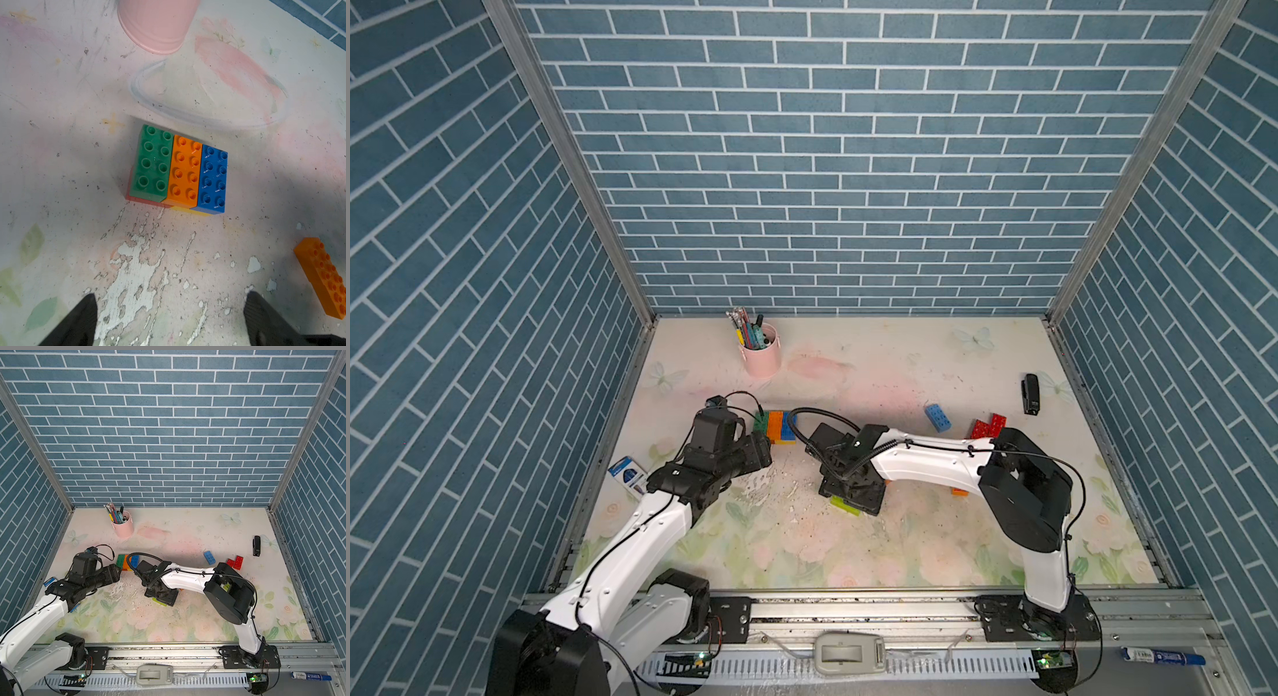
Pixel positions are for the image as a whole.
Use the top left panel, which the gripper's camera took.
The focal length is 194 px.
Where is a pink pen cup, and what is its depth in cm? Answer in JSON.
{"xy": [155, 26], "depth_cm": 22.5}
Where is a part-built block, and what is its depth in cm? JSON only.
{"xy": [183, 170], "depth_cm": 19.2}
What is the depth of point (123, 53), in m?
0.24
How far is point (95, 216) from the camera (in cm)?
19.1
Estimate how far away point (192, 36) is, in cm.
28.7
